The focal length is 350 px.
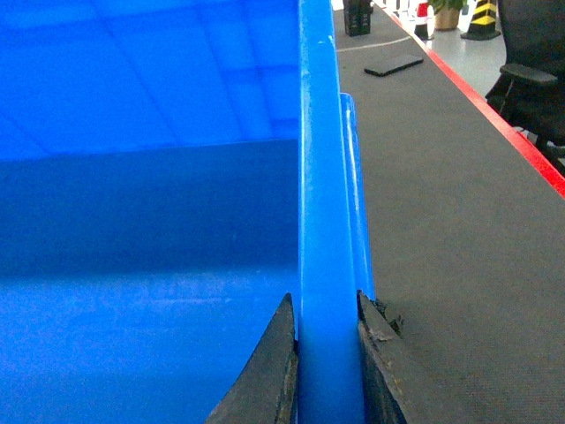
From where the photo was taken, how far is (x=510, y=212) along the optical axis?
1.655 ft

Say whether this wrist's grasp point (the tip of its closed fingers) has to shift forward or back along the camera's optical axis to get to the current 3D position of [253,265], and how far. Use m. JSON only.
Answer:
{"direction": "forward", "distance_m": 0.176}

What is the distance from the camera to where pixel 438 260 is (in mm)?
452

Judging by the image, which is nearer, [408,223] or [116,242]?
[116,242]

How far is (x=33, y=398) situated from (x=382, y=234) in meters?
0.416

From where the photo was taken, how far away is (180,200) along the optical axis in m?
0.316

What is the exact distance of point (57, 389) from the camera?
0.245m

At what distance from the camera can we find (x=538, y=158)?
59.9 centimetres

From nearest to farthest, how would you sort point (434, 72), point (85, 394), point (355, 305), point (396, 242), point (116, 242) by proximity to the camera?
point (355, 305), point (85, 394), point (116, 242), point (396, 242), point (434, 72)

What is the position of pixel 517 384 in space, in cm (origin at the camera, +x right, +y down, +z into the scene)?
(20.9, 15.1, 32.4)

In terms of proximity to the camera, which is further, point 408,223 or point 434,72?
point 434,72

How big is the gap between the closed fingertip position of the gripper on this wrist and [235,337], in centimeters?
16.4

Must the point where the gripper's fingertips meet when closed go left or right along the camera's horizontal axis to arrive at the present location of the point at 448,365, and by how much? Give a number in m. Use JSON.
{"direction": "right", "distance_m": 0.146}

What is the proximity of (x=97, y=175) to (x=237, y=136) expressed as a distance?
14.3 centimetres

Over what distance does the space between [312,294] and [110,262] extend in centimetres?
25.8

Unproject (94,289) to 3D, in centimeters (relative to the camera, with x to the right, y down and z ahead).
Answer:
(-15.6, 5.6, 28.5)

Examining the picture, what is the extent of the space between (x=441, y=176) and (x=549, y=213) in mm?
163

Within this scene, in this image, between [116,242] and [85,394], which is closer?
[85,394]

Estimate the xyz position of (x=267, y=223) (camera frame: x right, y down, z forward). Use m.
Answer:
(-0.018, 0.003, 0.295)

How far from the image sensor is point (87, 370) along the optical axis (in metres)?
0.248

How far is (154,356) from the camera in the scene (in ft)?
0.807

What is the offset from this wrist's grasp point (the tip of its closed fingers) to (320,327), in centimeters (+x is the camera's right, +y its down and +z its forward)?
(-0.1, 0.3, -1.4)

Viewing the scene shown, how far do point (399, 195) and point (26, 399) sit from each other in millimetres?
513

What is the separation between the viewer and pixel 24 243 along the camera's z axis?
31.9 centimetres

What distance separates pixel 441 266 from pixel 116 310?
1.202 ft

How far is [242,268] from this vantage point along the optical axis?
0.277m

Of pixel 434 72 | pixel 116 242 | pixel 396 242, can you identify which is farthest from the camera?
pixel 434 72
